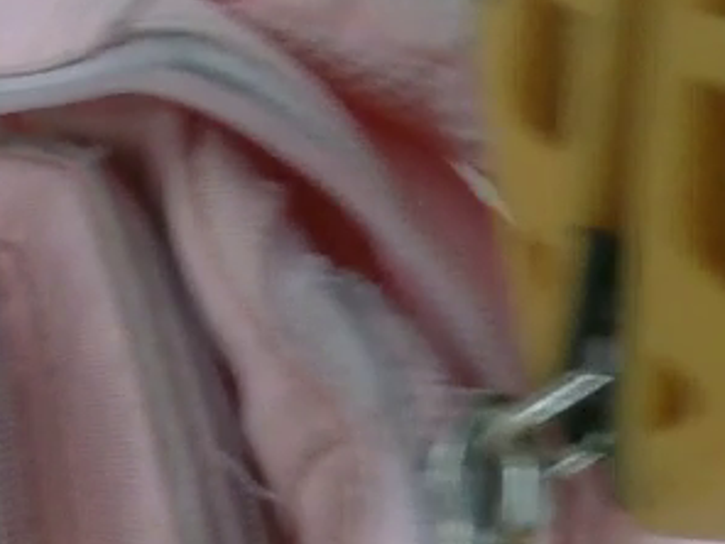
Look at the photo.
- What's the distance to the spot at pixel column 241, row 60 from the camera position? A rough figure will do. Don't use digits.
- Fourteen centimetres.
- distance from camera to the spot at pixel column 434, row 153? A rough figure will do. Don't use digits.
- Thirteen centimetres.
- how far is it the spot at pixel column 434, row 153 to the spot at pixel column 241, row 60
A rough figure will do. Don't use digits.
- Three centimetres.
